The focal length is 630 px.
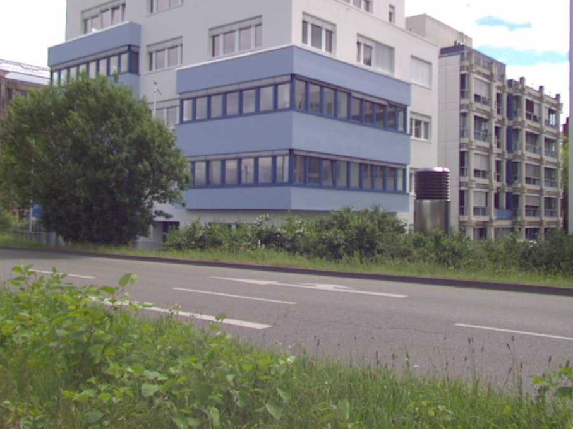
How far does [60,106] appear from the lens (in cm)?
2176

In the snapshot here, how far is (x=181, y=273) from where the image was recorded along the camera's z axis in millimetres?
14765

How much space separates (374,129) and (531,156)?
1596 inches

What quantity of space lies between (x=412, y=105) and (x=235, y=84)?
13672 mm

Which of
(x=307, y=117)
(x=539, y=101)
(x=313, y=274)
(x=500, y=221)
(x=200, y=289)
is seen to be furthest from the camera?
(x=539, y=101)

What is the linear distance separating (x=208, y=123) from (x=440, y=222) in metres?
15.9

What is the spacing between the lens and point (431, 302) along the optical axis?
389 inches

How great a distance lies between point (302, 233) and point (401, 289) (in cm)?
1220

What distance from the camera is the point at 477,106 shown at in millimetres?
59572

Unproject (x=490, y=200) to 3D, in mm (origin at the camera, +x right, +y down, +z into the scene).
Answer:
(20038, -1301, 61778)

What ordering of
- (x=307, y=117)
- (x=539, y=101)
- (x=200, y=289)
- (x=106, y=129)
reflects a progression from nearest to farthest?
1. (x=200, y=289)
2. (x=106, y=129)
3. (x=307, y=117)
4. (x=539, y=101)

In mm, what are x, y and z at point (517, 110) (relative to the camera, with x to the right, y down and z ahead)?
(24855, -10862, 67461)

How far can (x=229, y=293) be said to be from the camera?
11217mm

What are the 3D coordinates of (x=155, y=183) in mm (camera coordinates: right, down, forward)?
(-4431, -1003, 21226)

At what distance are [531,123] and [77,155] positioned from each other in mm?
60749

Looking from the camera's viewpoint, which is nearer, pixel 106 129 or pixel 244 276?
pixel 244 276

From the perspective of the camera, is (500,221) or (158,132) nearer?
(158,132)

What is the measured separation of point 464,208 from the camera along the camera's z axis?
57643 mm

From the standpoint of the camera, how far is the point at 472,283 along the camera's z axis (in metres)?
11.6

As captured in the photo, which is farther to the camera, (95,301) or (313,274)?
(313,274)

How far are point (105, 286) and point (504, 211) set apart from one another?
2370 inches

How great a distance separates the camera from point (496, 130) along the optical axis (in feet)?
222

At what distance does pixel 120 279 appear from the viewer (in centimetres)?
1357
